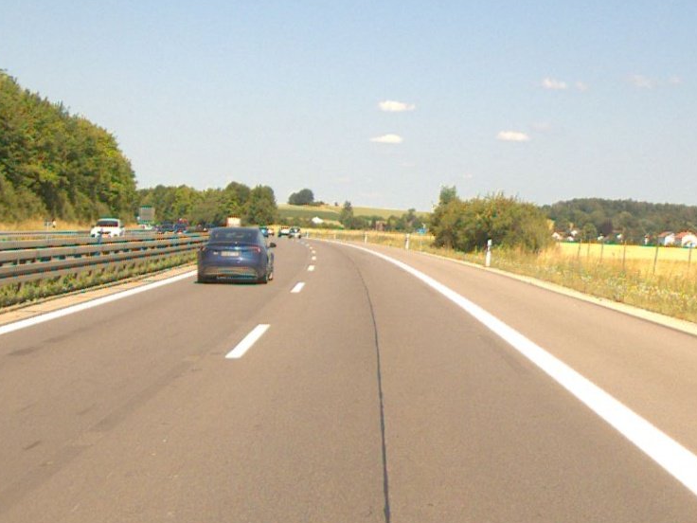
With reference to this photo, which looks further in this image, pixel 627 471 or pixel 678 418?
pixel 678 418

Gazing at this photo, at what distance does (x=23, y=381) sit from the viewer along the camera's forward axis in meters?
15.0

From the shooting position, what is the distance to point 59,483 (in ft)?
29.9

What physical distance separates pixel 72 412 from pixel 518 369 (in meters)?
5.57

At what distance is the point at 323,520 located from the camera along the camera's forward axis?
8046 mm

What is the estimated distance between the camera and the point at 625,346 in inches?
768

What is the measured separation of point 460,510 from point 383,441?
264cm

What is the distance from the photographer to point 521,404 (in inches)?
518

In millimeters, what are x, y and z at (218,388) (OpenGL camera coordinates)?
(-1194, -1123, -14222)

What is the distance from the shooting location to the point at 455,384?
14.9m

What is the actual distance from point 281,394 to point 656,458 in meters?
4.65

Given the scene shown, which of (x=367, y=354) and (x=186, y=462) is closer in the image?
(x=186, y=462)

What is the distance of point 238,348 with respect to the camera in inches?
749

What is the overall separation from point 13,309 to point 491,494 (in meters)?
19.6

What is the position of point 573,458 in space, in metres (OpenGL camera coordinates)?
(1.50, -1.25, -10.15)

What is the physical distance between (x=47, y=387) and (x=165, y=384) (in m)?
1.10

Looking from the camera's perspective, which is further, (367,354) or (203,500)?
(367,354)

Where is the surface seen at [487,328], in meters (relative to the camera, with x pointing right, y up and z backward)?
(2.09, -0.96, -22.98)

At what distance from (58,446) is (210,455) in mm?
1147

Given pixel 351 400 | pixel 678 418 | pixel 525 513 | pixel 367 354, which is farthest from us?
pixel 367 354

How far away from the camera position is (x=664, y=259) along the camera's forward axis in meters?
44.9

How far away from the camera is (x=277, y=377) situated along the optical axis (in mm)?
15440

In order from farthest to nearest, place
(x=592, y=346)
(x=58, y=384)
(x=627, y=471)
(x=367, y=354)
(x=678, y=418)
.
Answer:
(x=592, y=346), (x=367, y=354), (x=58, y=384), (x=678, y=418), (x=627, y=471)
